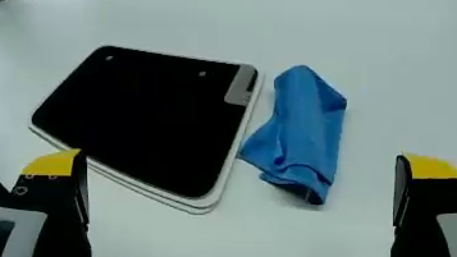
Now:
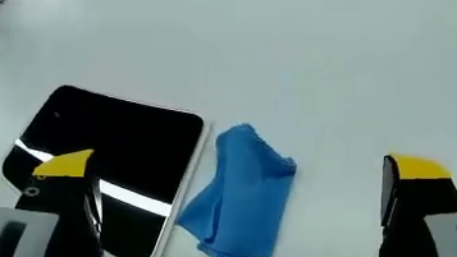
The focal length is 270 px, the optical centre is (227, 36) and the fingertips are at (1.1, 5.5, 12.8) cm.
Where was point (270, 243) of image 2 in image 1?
[333, 166]
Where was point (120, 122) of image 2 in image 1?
[168, 75]
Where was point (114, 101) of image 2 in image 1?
[162, 57]
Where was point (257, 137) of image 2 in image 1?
[315, 75]
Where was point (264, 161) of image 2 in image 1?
[322, 96]
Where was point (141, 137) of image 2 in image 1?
[193, 87]
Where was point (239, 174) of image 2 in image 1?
[301, 107]
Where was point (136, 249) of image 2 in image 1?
[195, 186]
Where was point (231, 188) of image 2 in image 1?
[294, 118]
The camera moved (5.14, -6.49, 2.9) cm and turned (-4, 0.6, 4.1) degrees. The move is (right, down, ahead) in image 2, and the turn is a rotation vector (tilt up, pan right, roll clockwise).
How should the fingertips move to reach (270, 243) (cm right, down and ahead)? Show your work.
In image 1: (333, 166)
Lens distortion: too large to triangulate
Depth ≈ 14.5 cm
Right of the camera ≈ 3.0 cm
Down from the camera ≈ 14.4 cm
From the fingertips = (right, down, depth) - fingertips = (3.0, 14.4, 14.5) - (1.1, 5.5, 12.8) = (1.9, 8.9, 1.7) cm
If I closed now, would that point be between the fingertips? no
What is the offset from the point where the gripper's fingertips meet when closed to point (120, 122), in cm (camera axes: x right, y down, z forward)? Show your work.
In image 1: (168, 75)
Lens distortion: too large to triangulate
Depth ≈ 26.0 cm
Right of the camera ≈ -11.3 cm
Down from the camera ≈ 9.0 cm
From the fingertips = (right, down, depth) - fingertips = (-11.3, 9.0, 26.0) - (1.1, 5.5, 12.8) = (-12.4, 3.5, 13.2) cm
If I closed now, would that point be between the fingertips? no
